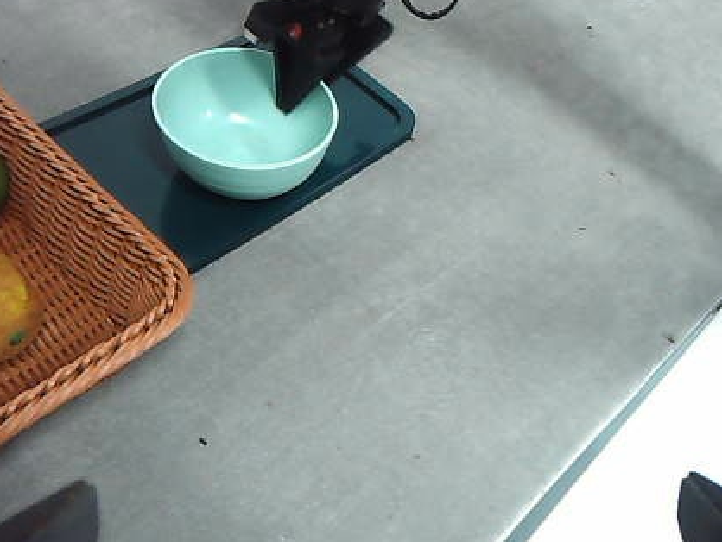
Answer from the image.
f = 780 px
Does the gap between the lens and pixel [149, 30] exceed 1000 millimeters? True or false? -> false
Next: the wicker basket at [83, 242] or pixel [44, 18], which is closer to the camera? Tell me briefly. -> The wicker basket at [83, 242] is nearer.
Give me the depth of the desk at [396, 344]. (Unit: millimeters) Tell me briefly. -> It's about 499 millimeters away.
